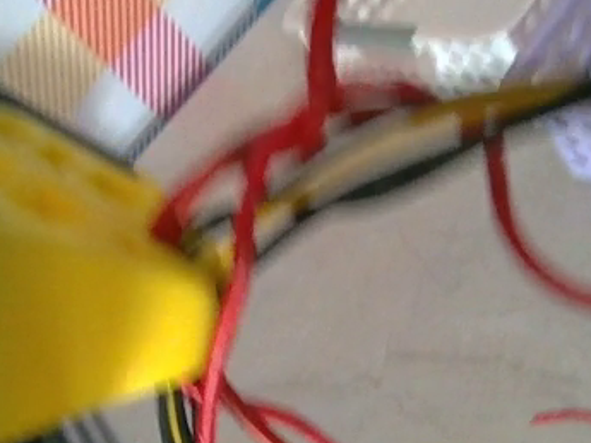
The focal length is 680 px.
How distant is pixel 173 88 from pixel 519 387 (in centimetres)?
54.8

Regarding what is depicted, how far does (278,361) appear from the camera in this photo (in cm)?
43.7

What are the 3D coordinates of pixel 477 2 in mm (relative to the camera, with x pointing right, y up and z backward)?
(137, 167, -530)

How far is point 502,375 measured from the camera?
348mm

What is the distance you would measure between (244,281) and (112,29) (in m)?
0.669

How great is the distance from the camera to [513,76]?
345 millimetres

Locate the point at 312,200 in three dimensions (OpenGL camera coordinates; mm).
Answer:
(2, 3, -95)

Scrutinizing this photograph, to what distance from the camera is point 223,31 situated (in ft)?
2.558

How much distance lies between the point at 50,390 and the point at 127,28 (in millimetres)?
680

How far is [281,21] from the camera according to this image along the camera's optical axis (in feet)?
2.316

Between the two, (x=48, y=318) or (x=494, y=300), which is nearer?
(x=48, y=318)

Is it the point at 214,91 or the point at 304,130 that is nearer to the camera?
the point at 304,130

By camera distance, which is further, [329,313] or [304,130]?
[329,313]

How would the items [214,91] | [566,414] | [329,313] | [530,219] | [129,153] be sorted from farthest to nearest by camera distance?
[129,153] > [214,91] > [329,313] > [530,219] > [566,414]

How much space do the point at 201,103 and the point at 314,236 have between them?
0.280 metres

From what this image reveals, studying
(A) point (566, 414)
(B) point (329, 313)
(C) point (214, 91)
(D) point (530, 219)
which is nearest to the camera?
(A) point (566, 414)

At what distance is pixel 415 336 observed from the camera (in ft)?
1.279

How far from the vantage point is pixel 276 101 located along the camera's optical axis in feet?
2.027

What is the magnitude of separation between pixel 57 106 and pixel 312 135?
0.666 metres

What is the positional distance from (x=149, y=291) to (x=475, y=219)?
1.136 feet

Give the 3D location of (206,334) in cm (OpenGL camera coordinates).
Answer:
(-1.3, -1.7, -9.7)

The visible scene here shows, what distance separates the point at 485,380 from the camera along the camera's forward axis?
1.154 feet

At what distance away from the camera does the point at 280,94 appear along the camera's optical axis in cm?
62.4
